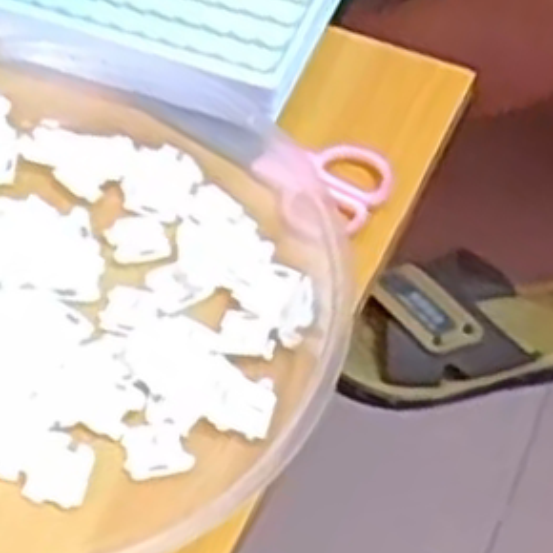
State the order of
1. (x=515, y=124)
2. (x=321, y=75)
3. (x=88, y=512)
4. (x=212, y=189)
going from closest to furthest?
(x=88, y=512)
(x=212, y=189)
(x=321, y=75)
(x=515, y=124)

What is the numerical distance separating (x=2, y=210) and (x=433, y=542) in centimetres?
68.2

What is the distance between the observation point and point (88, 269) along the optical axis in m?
0.468

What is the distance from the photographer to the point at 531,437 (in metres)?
1.066

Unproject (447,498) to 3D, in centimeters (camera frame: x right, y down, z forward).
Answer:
(14.1, 18.5, 107.1)

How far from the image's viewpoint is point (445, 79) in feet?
1.841

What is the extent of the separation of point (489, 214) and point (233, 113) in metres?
0.659

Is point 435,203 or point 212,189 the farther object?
point 435,203

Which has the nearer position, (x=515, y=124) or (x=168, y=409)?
(x=168, y=409)

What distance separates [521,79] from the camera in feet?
3.195

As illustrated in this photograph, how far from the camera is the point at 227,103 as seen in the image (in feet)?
1.633

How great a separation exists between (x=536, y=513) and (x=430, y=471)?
0.095m

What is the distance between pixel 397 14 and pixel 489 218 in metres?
0.228

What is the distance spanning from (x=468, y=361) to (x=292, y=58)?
0.541m

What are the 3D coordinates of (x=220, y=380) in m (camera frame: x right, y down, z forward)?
(-0.019, 0.036, 0.439)

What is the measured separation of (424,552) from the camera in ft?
3.493

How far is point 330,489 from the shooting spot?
3.477ft

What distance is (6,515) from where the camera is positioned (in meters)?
0.405

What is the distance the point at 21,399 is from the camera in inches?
16.90

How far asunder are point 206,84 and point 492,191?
2.124ft

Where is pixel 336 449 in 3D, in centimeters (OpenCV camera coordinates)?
(5.0, 14.4, 106.3)

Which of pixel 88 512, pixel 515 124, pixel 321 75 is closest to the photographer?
pixel 88 512

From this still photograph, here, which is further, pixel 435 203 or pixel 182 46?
pixel 435 203
